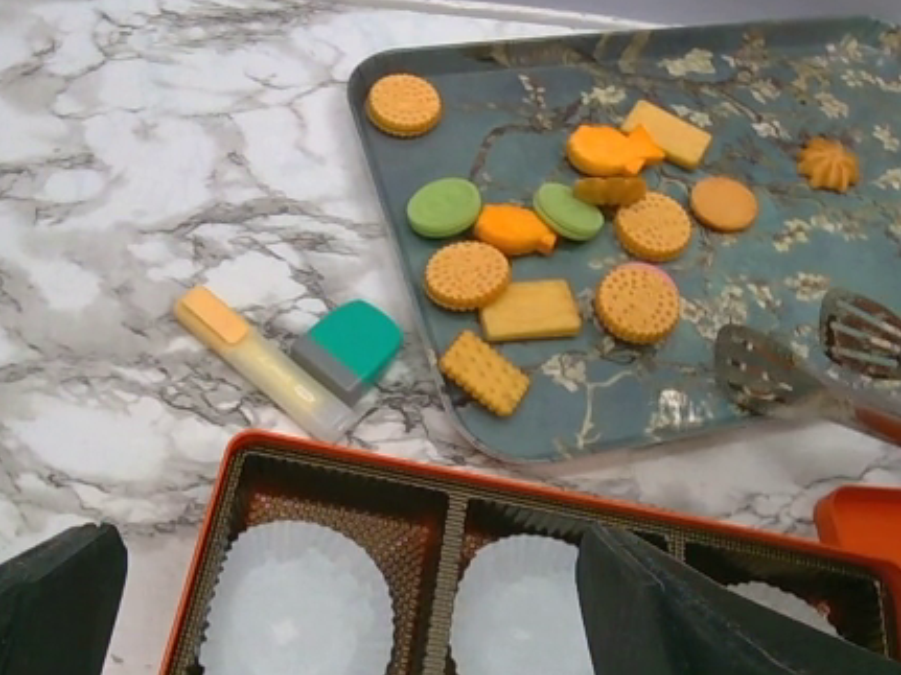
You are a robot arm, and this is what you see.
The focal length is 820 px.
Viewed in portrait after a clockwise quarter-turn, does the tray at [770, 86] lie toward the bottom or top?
bottom
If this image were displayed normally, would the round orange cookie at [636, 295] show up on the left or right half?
right
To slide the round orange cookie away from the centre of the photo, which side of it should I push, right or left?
left
